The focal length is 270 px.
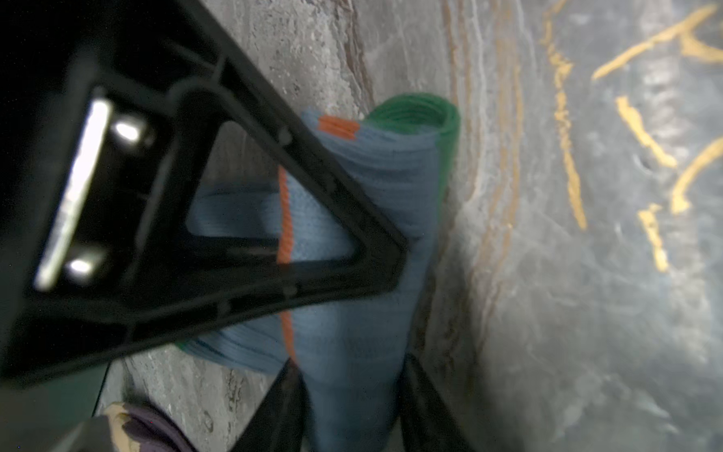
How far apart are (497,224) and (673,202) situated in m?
0.036

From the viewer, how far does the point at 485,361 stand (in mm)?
90

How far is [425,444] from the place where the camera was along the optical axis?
65 millimetres

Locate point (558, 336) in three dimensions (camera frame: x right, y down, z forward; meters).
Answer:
(0.055, 0.029, 0.079)

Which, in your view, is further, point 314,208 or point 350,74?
point 350,74

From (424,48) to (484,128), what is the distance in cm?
3.0

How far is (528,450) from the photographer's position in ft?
0.288

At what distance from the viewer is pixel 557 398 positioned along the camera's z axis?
8.2 centimetres

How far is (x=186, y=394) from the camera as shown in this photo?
19.4 cm

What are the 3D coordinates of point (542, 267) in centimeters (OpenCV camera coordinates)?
(5.0, 1.1, 7.8)

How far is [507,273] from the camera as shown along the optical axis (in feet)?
0.271

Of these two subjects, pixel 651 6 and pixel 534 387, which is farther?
pixel 534 387

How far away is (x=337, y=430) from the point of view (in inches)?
3.11

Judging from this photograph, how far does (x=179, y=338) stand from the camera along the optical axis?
54 millimetres

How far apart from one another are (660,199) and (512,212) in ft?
0.098

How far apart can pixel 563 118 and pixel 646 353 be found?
0.058 m

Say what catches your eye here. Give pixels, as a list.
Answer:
- light blue sock (356,336)
